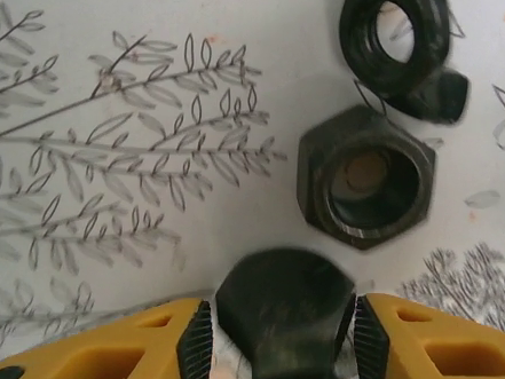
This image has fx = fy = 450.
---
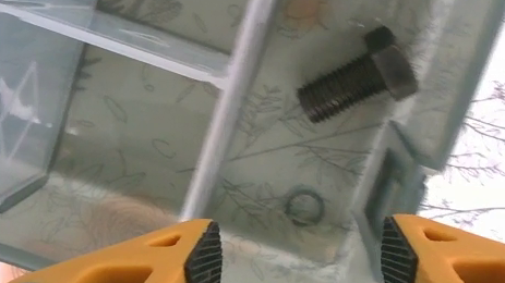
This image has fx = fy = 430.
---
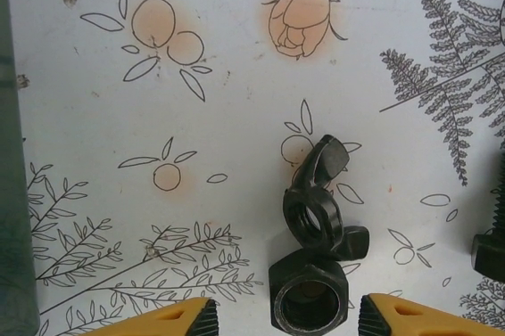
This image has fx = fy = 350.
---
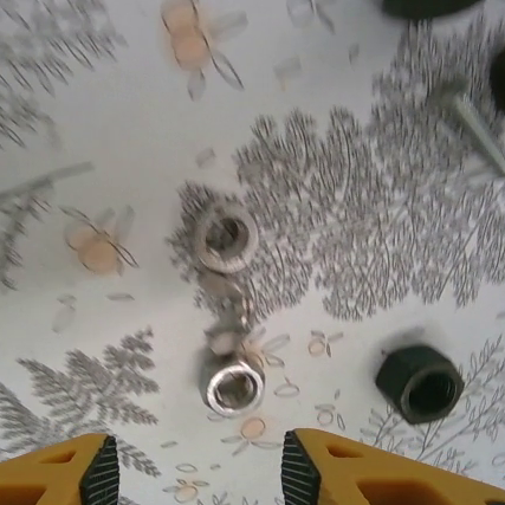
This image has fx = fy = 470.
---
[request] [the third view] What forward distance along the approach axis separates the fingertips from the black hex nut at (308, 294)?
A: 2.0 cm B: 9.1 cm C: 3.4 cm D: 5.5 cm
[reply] A: 2.0 cm
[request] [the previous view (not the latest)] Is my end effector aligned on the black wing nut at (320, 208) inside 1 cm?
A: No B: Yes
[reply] A: No
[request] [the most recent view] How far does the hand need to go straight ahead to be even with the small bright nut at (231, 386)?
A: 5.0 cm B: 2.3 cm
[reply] A: 5.0 cm
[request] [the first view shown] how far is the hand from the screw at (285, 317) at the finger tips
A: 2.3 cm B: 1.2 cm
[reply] B: 1.2 cm
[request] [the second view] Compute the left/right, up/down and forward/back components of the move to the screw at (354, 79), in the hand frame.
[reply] 1.9 cm to the right / 0.8 cm up / 6.5 cm forward
